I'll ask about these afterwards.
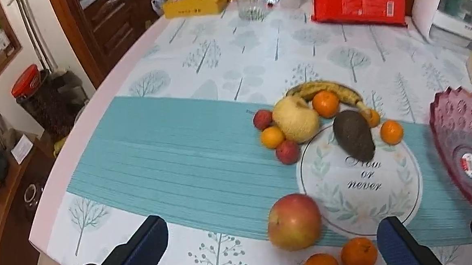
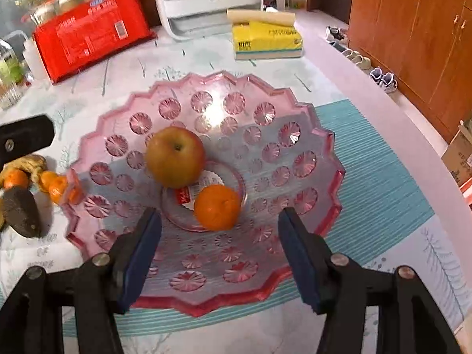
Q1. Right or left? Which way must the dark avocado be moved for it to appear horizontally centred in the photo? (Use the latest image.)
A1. right

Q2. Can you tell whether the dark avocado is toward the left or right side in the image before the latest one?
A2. right

